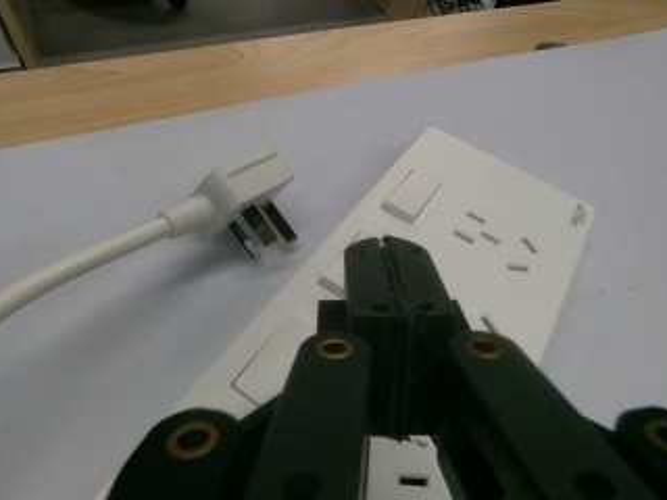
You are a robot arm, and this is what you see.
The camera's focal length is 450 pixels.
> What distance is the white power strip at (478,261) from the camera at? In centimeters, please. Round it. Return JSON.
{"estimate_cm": 17}
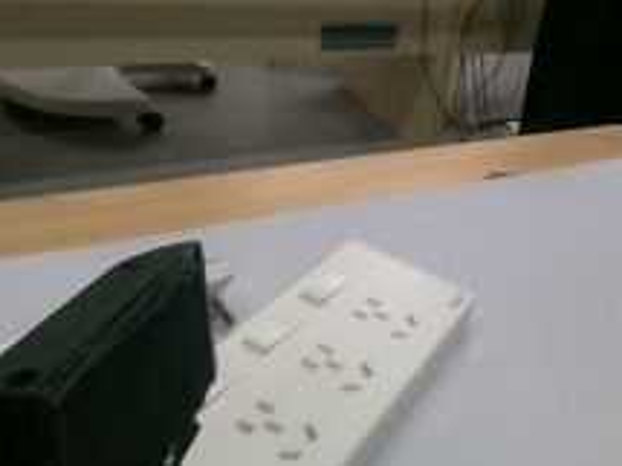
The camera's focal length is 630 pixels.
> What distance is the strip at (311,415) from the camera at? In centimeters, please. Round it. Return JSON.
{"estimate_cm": 27}
